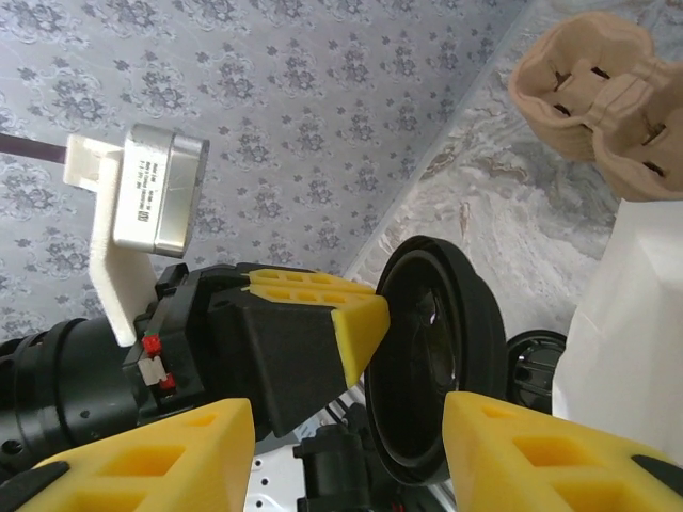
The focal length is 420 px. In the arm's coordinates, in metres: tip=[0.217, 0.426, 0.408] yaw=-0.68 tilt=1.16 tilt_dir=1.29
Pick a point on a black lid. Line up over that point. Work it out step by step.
Black lid: at (428, 335)
Where the gripper would land: (667, 483)
Gap right in the image ≈ -0.027 m
Gap up in the image ≈ 0.050 m
Image right, in the arm's axes = (cos(yaw), sin(yaw)) = (cos(-0.68), sin(-0.68)) = (0.778, -0.629)
Image up, in the arm's axes = (-sin(yaw), cos(yaw)) = (0.629, 0.778)
Move = gap right × image right + gap up × image up = -0.027 × (0.778, -0.629) + 0.050 × (0.629, 0.778) = (0.010, 0.056) m
New position = tip + move = (0.217, 0.426) + (0.010, 0.056) = (0.227, 0.482) m
Distance to move = √(0.010² + 0.056²) = 0.057 m
Already lined up (within 0.02 m)? 0.057 ≥ 0.02, so no
